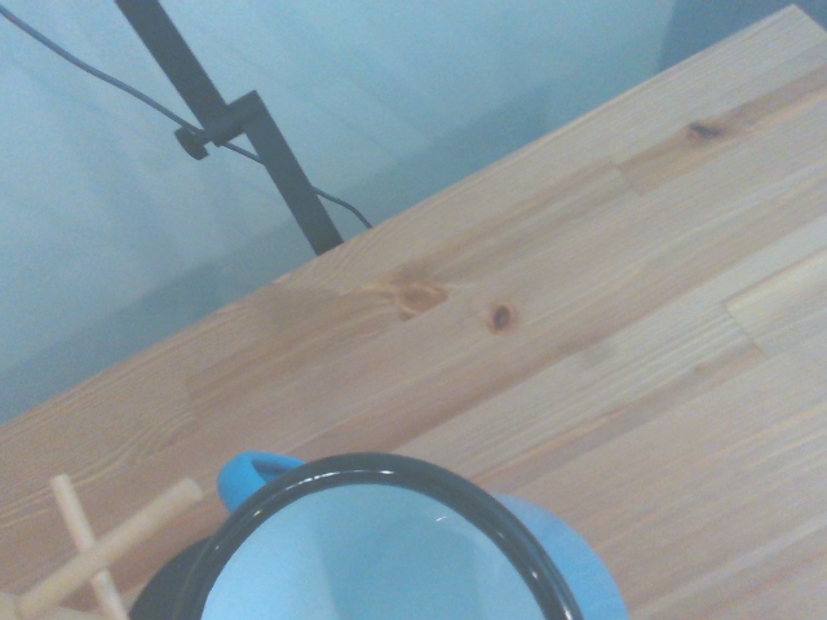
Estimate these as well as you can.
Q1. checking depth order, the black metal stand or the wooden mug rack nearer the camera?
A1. The wooden mug rack.

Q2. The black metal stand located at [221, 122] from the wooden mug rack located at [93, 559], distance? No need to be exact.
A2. Around 0.43 m.

